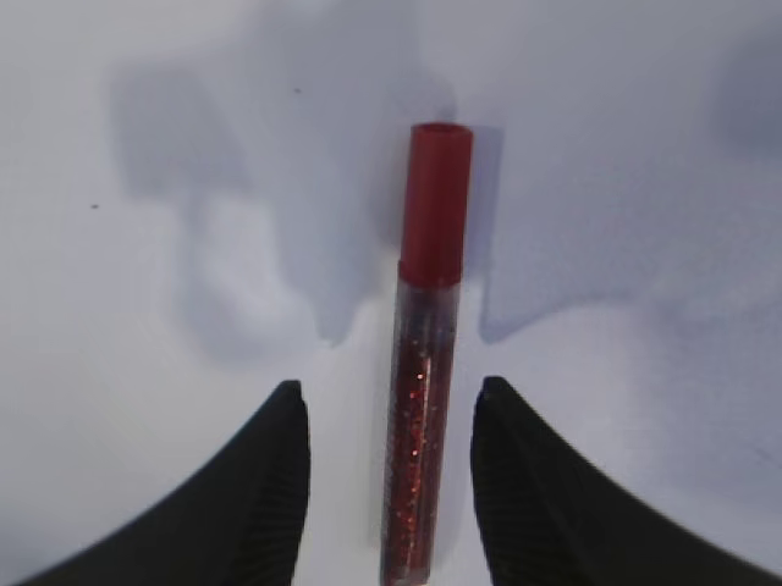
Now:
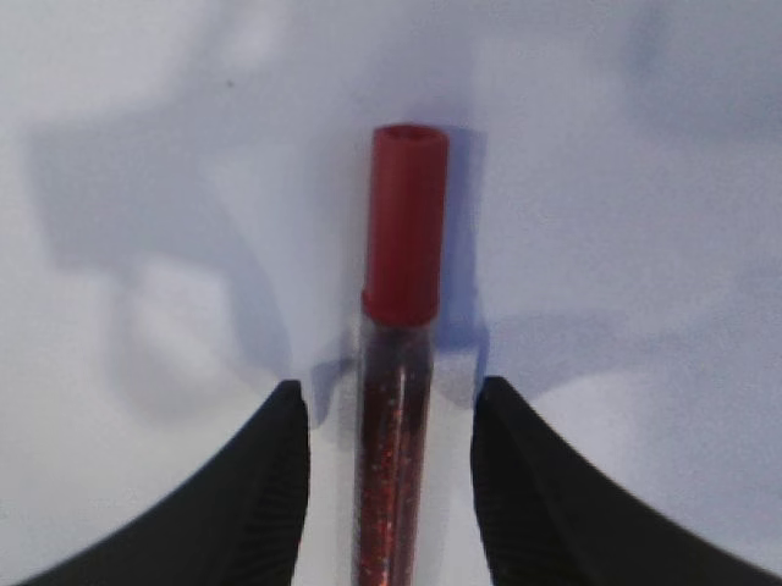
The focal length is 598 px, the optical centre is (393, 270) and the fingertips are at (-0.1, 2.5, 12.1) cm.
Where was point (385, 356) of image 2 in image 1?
[417, 313]
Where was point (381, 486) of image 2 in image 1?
[411, 431]
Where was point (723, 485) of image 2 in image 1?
[720, 445]
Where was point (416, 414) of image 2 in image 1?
[442, 366]
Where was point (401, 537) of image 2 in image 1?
[427, 480]
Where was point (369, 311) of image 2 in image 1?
[404, 276]
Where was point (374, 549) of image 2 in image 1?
[404, 492]
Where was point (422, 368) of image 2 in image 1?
[448, 325]
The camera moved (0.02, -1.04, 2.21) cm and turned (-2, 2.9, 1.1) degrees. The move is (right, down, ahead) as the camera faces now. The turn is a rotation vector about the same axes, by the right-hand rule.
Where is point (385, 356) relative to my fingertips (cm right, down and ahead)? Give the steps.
In image 1: (417, 313)
Lens distortion: small
With the camera's turn undone = (417, 313) rotated by (2, -2.9, -1.1) degrees = (387, 292)
Disparity in y = 292 − 356 = -64 px
Pixels from centre = 292 − 270 = 22 px
Depth = (focal length × move down − pixels from centre × move ahead) ÷ disparity = (598 × (-1.04) − 22 × 2.21) ÷ (-64) = (-621.92 − 48.62) ÷ (-64) = -670.54 ÷ (-64) = 10.5 cm
Right of the camera = (x − centre x) × depth ÷ focal length = (385 − 393) × 10.5 ÷ 598 = -0.1 cm
Down from the camera = (y − centre y) × depth ÷ focal length = (356 − 270) × 10.5 ÷ 598 = 1.5 cm
From the fingertips = (right, down, depth) − fingertips = (-0.1, 1.5, 10.5) − (-0.1, 2.5, 12.1) = (0.0, -1.0, -1.6) cm
Would the fingertips close on that exact spot? maybe
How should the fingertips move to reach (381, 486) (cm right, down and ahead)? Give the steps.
In image 1: (411, 431)
Lens distortion: small
With the camera's turn undone = (411, 431) rotated by (2, -2.9, -1.1) degrees = (384, 409)
Disparity in y = 409 − 486 = -77 px
Pixels from centre = 409 − 270 = 139 px
Depth = (focal length × move down − pixels from centre × move ahead) ÷ disparity = (598 × (-1.04) − 139 × 2.21) ÷ (-77) = (-621.92 − 307.19) ÷ (-77) = -929.11 ÷ (-77) = 12.1 cm
Right of the camera = (x − centre x) × depth ÷ focal length = (381 − 393) × 12.1 ÷ 598 = -0.2 cm
Down from the camera = (y − centre y) × depth ÷ focal length = (486 − 270) × 12.1 ÷ 598 = 4.4 cm
From the fingertips = (right, down, depth) − fingertips = (-0.2, 4.4, 12.1) − (-0.1, 2.5, 12.1) = (-0.1, 1.9, 0.0) cm
Would the fingertips close on that exact spot? maybe
